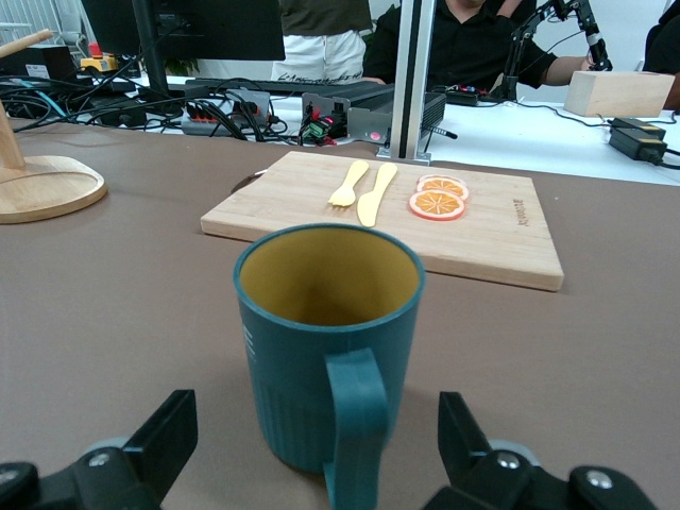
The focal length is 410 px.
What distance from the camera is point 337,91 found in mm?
844

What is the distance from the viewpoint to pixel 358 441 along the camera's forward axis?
141mm

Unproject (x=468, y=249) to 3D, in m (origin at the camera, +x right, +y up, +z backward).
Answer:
(0.110, 0.009, -0.362)

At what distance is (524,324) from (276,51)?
822 millimetres

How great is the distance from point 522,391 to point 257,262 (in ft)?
0.575

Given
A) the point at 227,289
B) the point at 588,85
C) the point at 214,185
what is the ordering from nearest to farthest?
the point at 227,289, the point at 214,185, the point at 588,85

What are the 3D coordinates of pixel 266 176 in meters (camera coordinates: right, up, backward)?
(-0.094, 0.101, -0.501)

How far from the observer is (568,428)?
8.83 inches

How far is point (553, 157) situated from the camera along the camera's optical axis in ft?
2.258

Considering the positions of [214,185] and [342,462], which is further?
[214,185]

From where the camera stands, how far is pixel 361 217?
405mm

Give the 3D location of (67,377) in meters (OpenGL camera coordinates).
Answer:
(-0.167, -0.071, -0.247)

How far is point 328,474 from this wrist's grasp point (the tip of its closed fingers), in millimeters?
43

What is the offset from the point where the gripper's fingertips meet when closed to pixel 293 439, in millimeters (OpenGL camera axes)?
(-12, -20, -23)

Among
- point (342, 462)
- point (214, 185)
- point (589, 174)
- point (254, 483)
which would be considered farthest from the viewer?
point (589, 174)

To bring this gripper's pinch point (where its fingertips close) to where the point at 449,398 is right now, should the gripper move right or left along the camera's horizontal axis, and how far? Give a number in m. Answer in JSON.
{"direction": "right", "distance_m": 0.047}

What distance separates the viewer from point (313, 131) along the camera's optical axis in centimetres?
72.5

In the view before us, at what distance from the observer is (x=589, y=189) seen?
0.543 m

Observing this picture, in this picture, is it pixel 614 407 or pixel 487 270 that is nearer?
pixel 614 407

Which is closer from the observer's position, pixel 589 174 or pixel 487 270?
pixel 487 270

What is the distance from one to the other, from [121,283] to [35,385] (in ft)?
0.349

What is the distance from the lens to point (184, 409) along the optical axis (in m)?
0.139

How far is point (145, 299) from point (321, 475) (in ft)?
0.647

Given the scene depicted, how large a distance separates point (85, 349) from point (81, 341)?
0.034 feet

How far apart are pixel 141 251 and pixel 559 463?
35.7 centimetres

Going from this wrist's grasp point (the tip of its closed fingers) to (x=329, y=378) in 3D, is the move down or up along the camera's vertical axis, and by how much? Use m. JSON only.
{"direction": "up", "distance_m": 0.021}

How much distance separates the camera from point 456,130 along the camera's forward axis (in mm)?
844
